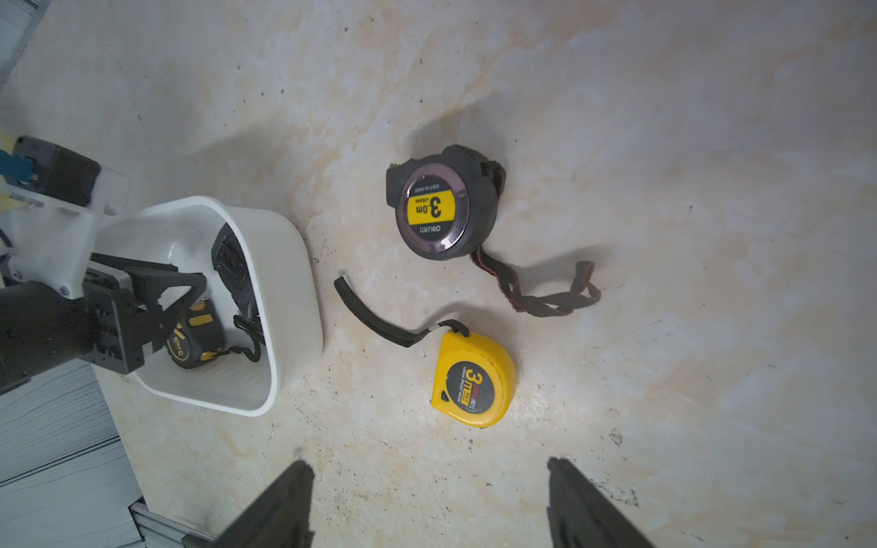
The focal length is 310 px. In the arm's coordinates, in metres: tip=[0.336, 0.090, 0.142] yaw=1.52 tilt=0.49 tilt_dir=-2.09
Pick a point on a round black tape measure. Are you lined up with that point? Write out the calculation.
Round black tape measure: at (443, 189)
Going straight down, the gripper lands at: (518, 324)
Offset right in the image: about -0.039 m
Offset up in the image: about 0.082 m
Image right, in the arm's axes = (cos(yaw), sin(yaw)) = (cos(1.52), sin(1.52)) = (0.051, 0.999)
Image up, in the arm's axes = (-sin(yaw), cos(yaw)) = (-0.999, 0.051)
Move = offset right * image right + offset up * image up = -0.039 * (0.051, 0.999) + 0.082 * (-0.999, 0.051) = (-0.084, -0.035) m
New position = tip + move = (0.336, 0.090) + (-0.084, -0.035) = (0.252, 0.055) m
Length of the move = sqrt((-0.084)^2 + (-0.035)^2) = 0.091 m
Lined up (within 0.02 m)? 0.091 >= 0.02, so no
